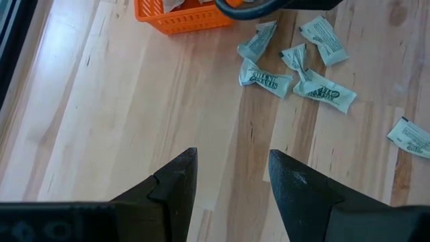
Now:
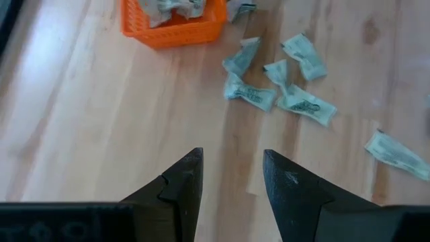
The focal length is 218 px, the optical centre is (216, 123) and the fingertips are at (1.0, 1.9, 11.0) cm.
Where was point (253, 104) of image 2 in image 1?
[269, 91]
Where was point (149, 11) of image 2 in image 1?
out of view
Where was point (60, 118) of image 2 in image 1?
[76, 107]
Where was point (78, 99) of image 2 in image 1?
[93, 88]
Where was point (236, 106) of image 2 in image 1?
[251, 93]
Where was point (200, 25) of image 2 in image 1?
[215, 8]
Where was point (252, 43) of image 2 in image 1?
[268, 27]
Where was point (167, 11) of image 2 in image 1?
out of view
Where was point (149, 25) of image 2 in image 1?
[162, 10]
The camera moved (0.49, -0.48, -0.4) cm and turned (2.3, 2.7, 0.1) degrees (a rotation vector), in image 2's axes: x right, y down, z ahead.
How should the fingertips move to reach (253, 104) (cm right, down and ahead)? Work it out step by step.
Same point in image 1: (269, 91)
Lens distortion: small
With the camera's turn undone = (269, 91) rotated by (-2.3, -2.7, -0.1) degrees = (258, 100)
Parallax in x = 258 − 253 = 5 px, too small to triangulate
Depth ≈ 26.1 cm
Right of the camera = (x − centre x) × depth ÷ focal length = (253 − 216) × 26.1 ÷ 218 = 4.4 cm
Down from the camera = (y − centre y) × depth ÷ focal length = (104 − 123) × 26.1 ÷ 218 = -2.3 cm
Offset = (right, down, depth) − fingertips = (4.4, -2.3, 26.1) − (1.0, 1.9, 11.0) = (3.4, -4.2, 15.1) cm
Between the fingers? no
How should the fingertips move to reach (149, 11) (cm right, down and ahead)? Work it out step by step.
Same point in image 1: out of view, so can't triangulate
Depth ≈ 26.2 cm
Right of the camera = (x − centre x) × depth ÷ focal length = (149 − 216) × 26.2 ÷ 218 = -8.1 cm
Down from the camera = (y − centre y) × depth ÷ focal length = (11 − 123) × 26.2 ÷ 218 = -13.5 cm
Offset = (right, down, depth) − fingertips = (-8.1, -13.5, 26.2) − (1.0, 1.9, 11.0) = (-9.1, -15.4, 15.2) cm
Between the fingers? no
